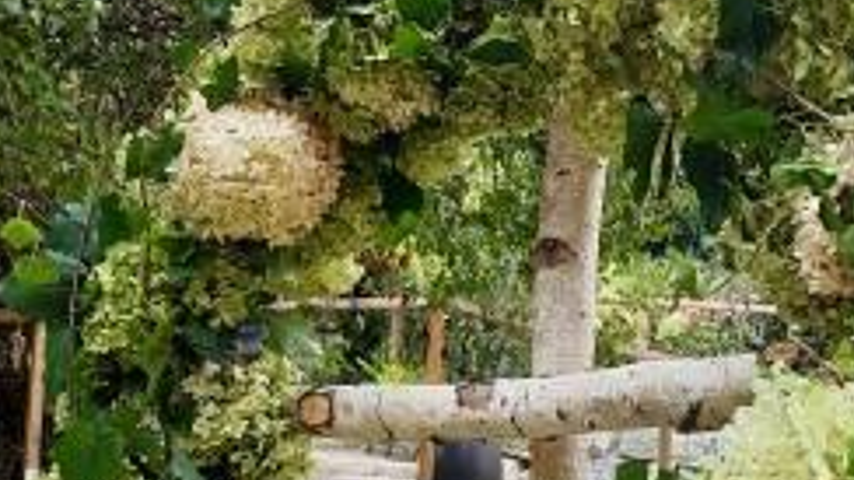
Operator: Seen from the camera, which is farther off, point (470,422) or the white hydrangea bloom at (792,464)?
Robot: Point (470,422).
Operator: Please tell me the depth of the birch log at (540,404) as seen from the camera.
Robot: Around 2.66 metres.
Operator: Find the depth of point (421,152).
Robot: Around 2.67 metres.
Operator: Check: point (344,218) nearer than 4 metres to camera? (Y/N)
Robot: Y.
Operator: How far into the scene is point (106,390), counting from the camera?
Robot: Around 2.61 metres.
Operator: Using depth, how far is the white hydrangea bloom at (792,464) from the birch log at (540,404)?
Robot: Around 0.69 metres.
